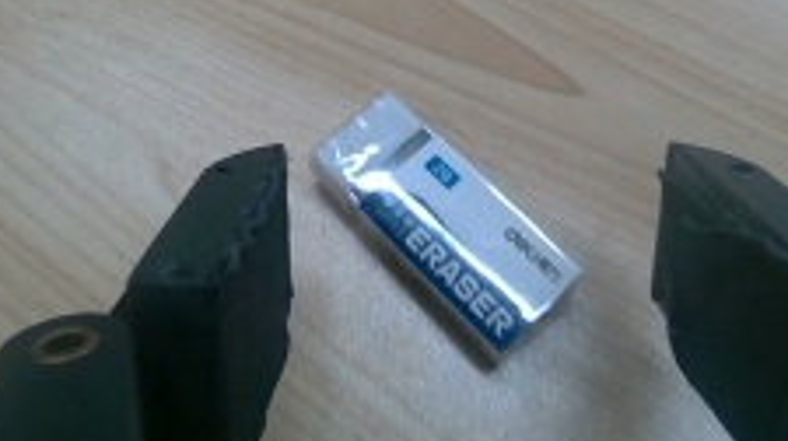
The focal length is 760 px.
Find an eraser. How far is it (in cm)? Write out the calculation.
Pixel: (478, 253)
Edges: (348, 125), (539, 316)
Span in pixels = sqrt((539 - 348)**2 + (316 - 125)**2) = 270 px
True span ~ 4.2 cm
Distance = focal length * true span / span in pixels = 760 * 4.2 / 270 = 11.8 cm
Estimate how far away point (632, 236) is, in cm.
12.6
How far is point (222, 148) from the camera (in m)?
0.134
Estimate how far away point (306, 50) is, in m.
0.143
